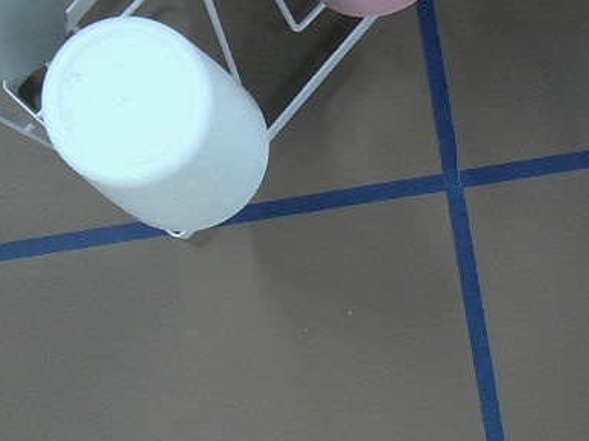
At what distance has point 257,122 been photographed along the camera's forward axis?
0.300 meters

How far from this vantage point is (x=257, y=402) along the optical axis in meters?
0.384

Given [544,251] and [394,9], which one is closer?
[394,9]

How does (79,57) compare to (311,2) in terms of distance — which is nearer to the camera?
(79,57)

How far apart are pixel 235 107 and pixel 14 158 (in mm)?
201

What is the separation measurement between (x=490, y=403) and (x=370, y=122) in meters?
0.168

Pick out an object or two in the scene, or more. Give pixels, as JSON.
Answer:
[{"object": "cup rack", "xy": [212, 8]}]

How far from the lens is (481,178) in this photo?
0.387 metres

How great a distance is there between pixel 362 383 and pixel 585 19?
0.236m

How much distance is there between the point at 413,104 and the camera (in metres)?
0.395

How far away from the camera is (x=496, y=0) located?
0.398m

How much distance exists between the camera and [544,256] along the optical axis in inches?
14.88

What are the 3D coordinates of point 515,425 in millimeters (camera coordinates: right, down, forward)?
(119, 110, 369)

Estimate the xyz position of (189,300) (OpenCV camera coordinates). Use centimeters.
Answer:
(-5.8, 4.4, 39.5)

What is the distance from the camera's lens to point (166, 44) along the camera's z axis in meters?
0.240

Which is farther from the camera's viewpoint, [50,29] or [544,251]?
[544,251]

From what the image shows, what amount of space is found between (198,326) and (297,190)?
0.093m

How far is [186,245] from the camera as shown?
0.399m
